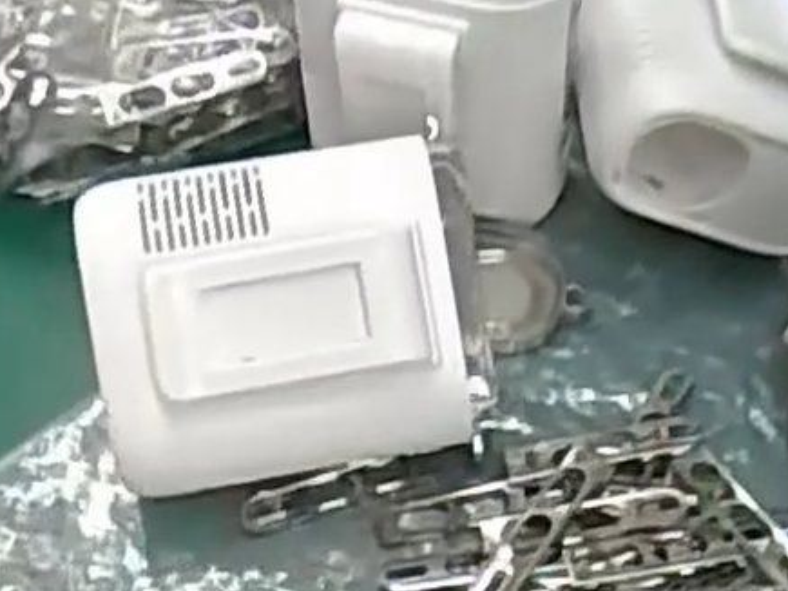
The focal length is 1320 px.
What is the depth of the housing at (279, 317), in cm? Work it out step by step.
Endpoints: (86, 322), (472, 258)
Real size ≈ 8.5 cm
Apparent size = √((472 − 86)² + (322 − 258)²) = 391 px
Depth = focal length × real size / apparent size = 1320 × 8.5 / 391 = 28.7 cm
